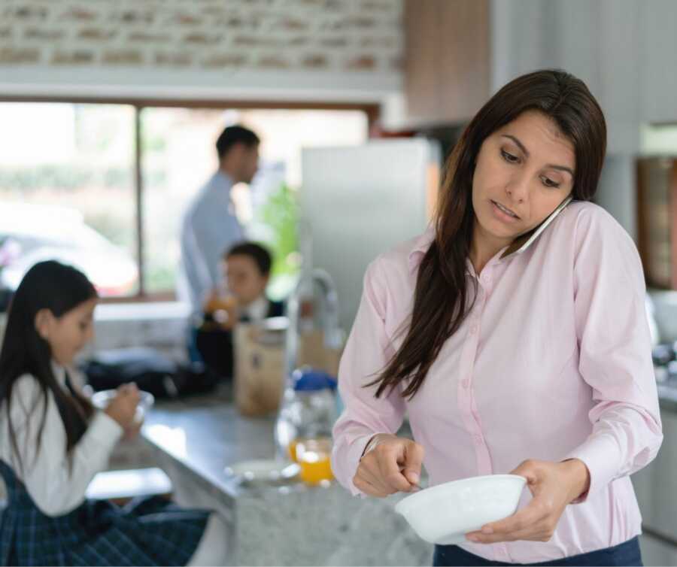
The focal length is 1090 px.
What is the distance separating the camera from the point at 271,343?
3.28 meters

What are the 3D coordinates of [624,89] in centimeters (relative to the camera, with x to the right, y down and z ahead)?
(97, -66, 369)

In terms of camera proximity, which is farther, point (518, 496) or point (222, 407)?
point (222, 407)

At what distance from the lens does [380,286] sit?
1567mm

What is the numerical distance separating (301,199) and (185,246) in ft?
2.04

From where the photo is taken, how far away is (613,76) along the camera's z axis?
375 cm

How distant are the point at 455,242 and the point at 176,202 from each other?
3.96m

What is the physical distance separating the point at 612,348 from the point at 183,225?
3.81 meters

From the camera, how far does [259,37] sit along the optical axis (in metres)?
5.11

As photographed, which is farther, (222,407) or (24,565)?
(222,407)

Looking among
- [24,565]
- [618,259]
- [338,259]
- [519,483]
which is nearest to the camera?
[519,483]

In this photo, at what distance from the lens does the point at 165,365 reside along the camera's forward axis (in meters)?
3.64

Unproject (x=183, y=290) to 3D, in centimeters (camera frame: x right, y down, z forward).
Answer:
(-74, 3, 519)

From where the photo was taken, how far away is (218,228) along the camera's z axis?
4.93 metres

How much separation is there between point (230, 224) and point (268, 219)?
2.30 feet

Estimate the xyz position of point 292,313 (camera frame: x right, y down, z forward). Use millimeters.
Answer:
(-124, 82, 2918)

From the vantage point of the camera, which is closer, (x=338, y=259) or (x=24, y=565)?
(x=24, y=565)

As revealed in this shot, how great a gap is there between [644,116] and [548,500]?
267 cm

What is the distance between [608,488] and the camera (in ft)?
4.90

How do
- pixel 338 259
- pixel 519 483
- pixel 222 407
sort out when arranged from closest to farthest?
pixel 519 483 → pixel 222 407 → pixel 338 259

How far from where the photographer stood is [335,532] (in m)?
2.40

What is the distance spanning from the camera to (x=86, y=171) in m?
5.27

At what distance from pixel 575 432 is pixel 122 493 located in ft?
7.78
